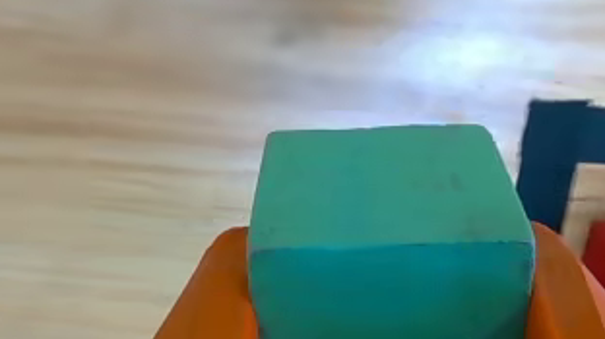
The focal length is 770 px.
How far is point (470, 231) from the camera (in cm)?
10.9
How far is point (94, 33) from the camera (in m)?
0.237
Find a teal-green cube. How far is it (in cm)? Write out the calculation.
Location: (390, 246)
Edges: (251, 289), (532, 280)
Size in pixels = sqrt((532 - 251)^2 + (289 - 280)^2) = 281 px
Physical size ≈ 4.0 cm
Depth = focal length * physical size / size in pixels = 770 * 4.0 / 281 = 11.0 cm
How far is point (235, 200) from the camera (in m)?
0.263
